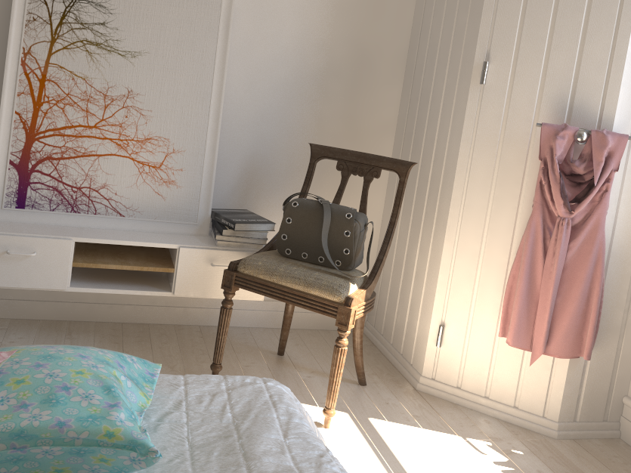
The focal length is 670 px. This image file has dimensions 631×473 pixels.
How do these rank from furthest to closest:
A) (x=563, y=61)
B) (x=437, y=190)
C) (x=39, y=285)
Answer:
(x=437, y=190) → (x=39, y=285) → (x=563, y=61)

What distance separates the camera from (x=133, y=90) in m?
2.64

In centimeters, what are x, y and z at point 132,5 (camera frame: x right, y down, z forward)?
(-74, -93, 259)

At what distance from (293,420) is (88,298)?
73.4 inches

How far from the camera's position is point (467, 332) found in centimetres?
264

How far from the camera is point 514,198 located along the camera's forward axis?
8.14ft

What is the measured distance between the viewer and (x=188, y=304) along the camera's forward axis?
302cm

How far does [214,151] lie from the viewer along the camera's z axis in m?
2.77

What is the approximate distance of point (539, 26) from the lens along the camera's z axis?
2.35m

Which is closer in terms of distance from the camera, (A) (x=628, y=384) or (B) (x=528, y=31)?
(B) (x=528, y=31)

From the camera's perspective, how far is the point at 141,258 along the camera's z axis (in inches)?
106

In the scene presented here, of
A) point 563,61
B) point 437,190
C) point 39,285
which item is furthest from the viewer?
point 437,190

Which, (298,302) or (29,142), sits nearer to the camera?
(298,302)

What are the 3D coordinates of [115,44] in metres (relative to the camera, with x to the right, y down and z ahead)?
(-0.80, -0.76, 2.59)

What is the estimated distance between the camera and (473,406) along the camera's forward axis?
8.66 feet

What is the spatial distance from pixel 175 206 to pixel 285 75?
748 millimetres

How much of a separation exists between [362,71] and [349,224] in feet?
3.06

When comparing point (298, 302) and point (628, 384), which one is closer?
point (298, 302)

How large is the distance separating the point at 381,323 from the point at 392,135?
87 centimetres

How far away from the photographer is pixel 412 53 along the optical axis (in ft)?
9.78

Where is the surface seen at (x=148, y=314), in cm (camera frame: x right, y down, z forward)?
(-73, 34, 297)

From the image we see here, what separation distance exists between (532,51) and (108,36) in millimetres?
1634

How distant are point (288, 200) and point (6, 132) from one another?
1.12m
